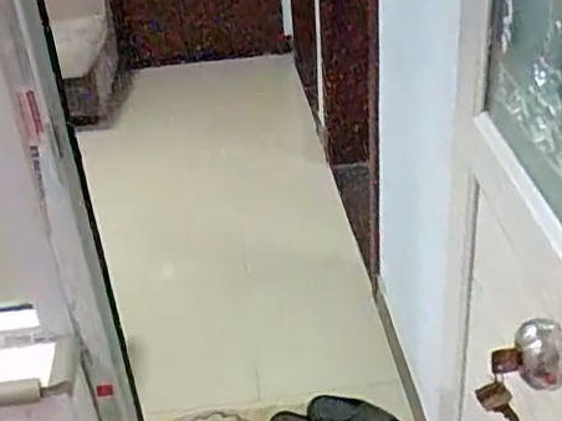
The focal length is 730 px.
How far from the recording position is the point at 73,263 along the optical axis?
43.73 inches

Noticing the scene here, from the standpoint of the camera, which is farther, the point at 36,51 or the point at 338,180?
the point at 338,180

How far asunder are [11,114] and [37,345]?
34.9 centimetres

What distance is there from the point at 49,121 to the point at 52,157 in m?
0.06

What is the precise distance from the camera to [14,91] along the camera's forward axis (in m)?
0.93

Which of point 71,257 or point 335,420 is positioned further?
point 335,420

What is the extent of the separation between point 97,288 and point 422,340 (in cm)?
63.7

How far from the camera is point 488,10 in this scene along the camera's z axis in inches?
32.64

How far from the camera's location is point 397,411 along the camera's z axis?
1.75 m

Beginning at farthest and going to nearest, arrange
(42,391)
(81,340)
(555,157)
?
(81,340), (42,391), (555,157)

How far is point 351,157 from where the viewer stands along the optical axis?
1215mm

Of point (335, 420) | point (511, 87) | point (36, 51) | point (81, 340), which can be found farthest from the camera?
point (335, 420)

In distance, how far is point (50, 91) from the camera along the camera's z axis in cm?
91.5

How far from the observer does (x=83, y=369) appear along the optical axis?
1160mm

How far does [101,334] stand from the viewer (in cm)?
116.9

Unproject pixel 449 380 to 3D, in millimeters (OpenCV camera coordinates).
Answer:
(320, 324, 1377)

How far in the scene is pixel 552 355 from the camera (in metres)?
0.54

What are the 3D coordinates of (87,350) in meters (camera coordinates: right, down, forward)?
(-0.306, 0.222, 1.161)

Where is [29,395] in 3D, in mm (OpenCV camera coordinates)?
(-347, 256, 1013)

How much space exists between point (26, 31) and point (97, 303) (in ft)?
1.54

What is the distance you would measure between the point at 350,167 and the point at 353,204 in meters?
0.11

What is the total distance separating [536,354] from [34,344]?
784 mm
